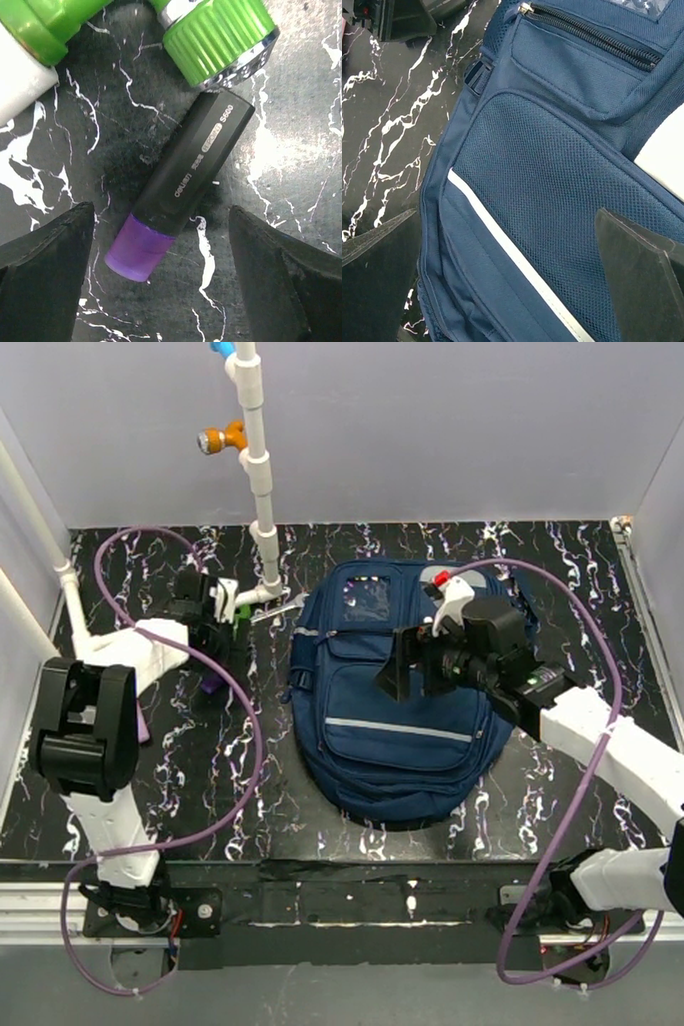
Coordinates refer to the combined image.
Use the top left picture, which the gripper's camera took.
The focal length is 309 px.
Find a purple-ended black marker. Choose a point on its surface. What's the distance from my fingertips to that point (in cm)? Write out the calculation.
Where the fingertips would meet: pixel (159, 210), depth ≈ 14.9 cm
Purple-ended black marker: pixel (189, 167), depth ≈ 14.1 cm
Ahead = object depth - fingertip depth = 14.1 - 14.9 = -0.8 cm
Right of the fingertips ≈ 1.4 cm
Down from the fingertips ≈ -2.1 cm
Straight-line distance = √(ahead² + right² + down²) = √((-0.8)² + 1.4² + (-2.1)²) = 2.6 cm
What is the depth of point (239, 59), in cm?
10.4
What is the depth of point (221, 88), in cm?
11.7
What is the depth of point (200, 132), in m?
0.14
